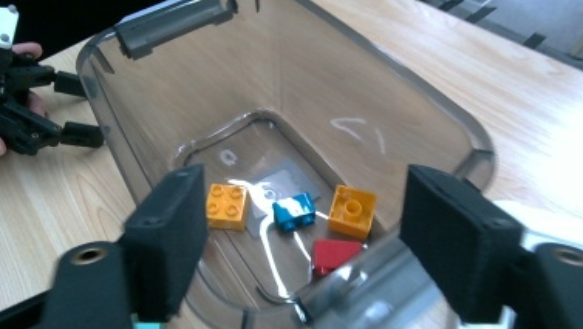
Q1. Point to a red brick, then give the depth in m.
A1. (334, 254), 0.233 m

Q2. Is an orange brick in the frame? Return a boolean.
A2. True

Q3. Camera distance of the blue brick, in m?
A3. 0.271 m

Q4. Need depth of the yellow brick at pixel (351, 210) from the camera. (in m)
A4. 0.267 m

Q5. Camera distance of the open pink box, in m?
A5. Not in this picture

